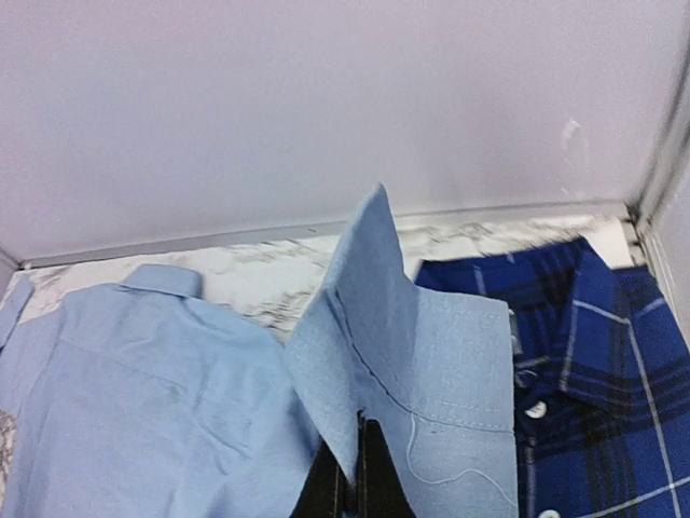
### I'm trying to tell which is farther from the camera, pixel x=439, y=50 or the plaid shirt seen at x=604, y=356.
pixel x=439, y=50

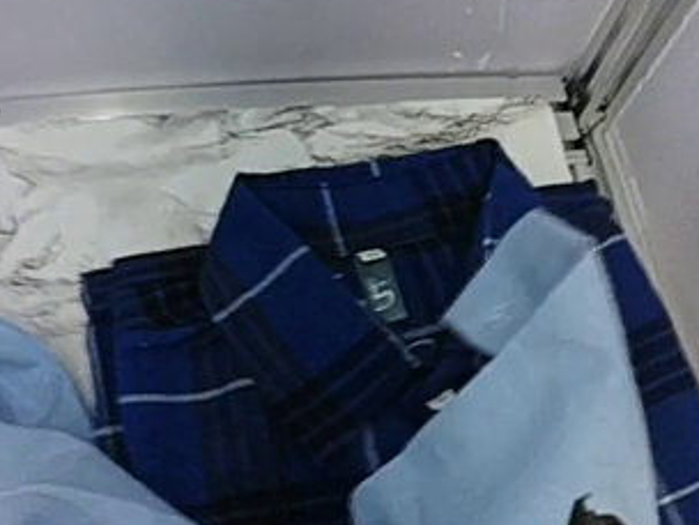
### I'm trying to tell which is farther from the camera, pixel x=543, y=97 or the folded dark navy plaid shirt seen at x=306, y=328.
pixel x=543, y=97

